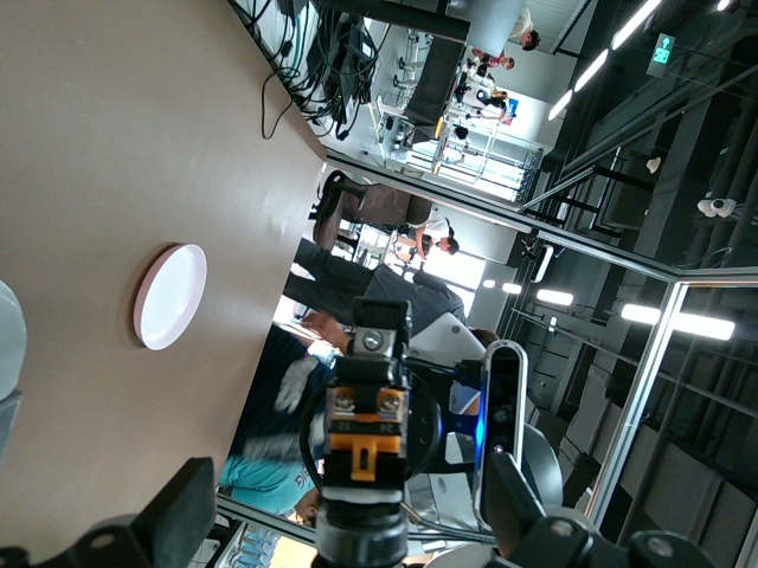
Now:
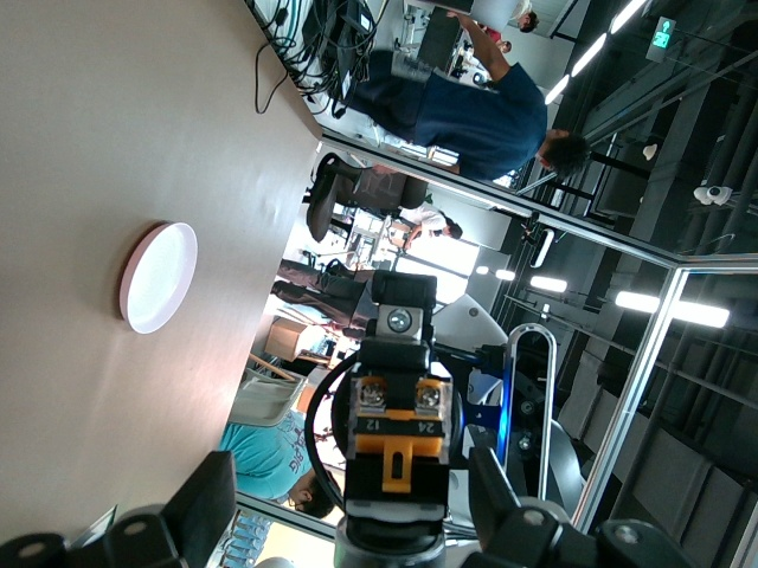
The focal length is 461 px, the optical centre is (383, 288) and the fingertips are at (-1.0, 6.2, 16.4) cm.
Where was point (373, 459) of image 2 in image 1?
[345, 454]
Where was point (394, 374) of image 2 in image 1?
[362, 385]
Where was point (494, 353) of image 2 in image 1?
[472, 367]
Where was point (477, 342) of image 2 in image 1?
[458, 357]
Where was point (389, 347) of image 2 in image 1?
[360, 363]
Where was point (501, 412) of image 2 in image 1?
[478, 420]
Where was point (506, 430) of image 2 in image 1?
[482, 436]
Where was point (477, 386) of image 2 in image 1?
[460, 397]
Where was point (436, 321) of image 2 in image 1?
[419, 338]
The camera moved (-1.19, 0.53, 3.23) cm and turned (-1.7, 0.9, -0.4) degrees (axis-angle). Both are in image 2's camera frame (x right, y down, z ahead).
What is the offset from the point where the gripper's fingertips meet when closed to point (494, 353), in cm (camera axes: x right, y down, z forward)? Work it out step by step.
Same point in image 1: (472, 367)
Lens distortion: small
Corrected for the turn = (472, 367) rotated by (1.7, -0.9, 0.4) degrees = (464, 353)
Parallax in x = 464 - 494 = -30 px
Pixels from centre = 464 - 383 = 81 px
Depth = (focal length · move right - pixels from centre · move ahead) / parallax = (461 · (-1.19) - 81 · 3.23) / (-30) = (-548.59 - 261.63) / (-30) = -810.22 / (-30) = 27.0 cm
Right of the camera = (x - centre x) · depth / focal length = (494 - 383) · 27.0 / 461 = 6.5 cm
Down from the camera = (y - centre y) · depth / focal length = (353 - 288) · 27.0 / 461 = 3.8 cm
Offset = (right, down, depth) - fingertips = (6.5, 3.8, 27.0) - (-1.0, 6.2, 16.4) = (7.5, -2.4, 10.6) cm
Between the fingers? no
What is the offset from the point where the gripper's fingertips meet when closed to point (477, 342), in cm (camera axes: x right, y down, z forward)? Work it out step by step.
Same point in image 1: (458, 357)
Lens distortion: small
Corrected for the turn = (458, 357) rotated by (1.7, -0.9, 0.4) degrees = (450, 343)
Parallax in x = 450 - 477 = -27 px
Pixels from centre = 450 - 383 = 67 px
Depth = (focal length · move right - pixels from centre · move ahead) / parallax = (461 · (-1.19) - 67 · 3.23) / (-27) = (-548.59 - 216.41) / (-27) = -765 / (-27) = 28.3 cm
Right of the camera = (x - centre x) · depth / focal length = (477 - 383) · 28.3 / 461 = 5.8 cm
Down from the camera = (y - centre y) · depth / focal length = (342 - 288) · 28.3 / 461 = 3.3 cm
Offset = (right, down, depth) - fingertips = (5.8, 3.3, 28.3) - (-1.0, 6.2, 16.4) = (6.8, -2.9, 11.9) cm
Between the fingers? no
